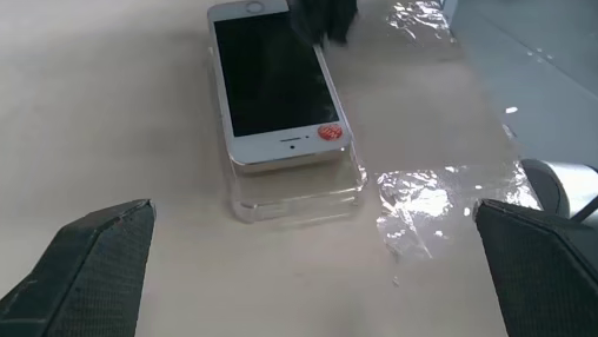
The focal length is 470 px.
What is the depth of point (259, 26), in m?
0.245
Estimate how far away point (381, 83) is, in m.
0.243
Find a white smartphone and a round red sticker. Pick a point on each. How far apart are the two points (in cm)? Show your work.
White smartphone: at (281, 114), depth ~ 21.2 cm
Round red sticker: at (332, 132), depth ~ 20.5 cm
Difference in the image plane ~ 2.4 cm
Depth difference = 21.2 - 20.5 = 0.7 cm
Straight-line distance = sqrt(difference in the image plane**2 + depth difference**2) = sqrt(2.4**2 + 0.7**2) = 2.5 cm
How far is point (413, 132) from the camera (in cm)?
22.1
